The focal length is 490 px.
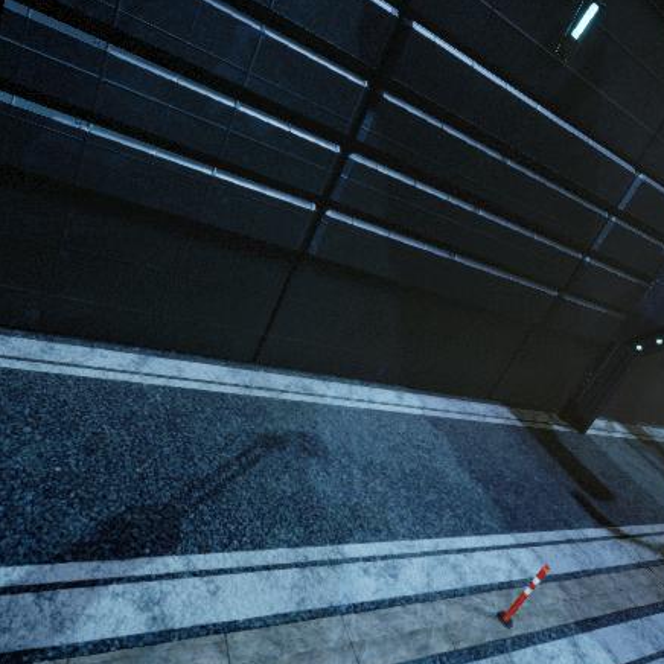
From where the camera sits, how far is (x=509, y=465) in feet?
30.9

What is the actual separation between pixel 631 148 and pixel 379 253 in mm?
5592

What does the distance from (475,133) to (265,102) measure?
135 inches

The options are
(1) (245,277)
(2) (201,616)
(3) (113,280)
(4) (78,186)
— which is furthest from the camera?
(1) (245,277)

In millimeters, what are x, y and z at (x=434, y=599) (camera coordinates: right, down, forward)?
(1262, 3211, 5959)

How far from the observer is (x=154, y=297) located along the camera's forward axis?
24.6 ft

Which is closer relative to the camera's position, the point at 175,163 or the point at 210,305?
the point at 175,163

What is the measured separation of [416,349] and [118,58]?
697 cm

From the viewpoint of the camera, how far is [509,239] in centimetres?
894

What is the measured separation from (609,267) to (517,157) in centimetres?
401

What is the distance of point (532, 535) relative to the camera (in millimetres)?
7777

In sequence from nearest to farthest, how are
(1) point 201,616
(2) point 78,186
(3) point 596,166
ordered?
(1) point 201,616 → (2) point 78,186 → (3) point 596,166

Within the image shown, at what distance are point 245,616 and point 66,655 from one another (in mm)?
1512

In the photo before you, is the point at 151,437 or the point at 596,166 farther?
the point at 596,166

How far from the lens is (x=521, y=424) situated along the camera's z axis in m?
11.3

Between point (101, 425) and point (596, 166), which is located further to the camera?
point (596, 166)

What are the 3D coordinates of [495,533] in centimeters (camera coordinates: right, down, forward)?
(253, 307, 745)

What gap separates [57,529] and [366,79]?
6.53 metres

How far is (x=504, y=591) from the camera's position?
6.45m

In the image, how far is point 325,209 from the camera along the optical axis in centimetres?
759

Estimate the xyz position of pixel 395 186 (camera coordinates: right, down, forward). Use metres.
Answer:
(1.02, -2.31, 7.56)

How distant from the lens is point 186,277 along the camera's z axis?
24.6 ft

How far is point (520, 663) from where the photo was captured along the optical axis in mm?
5636
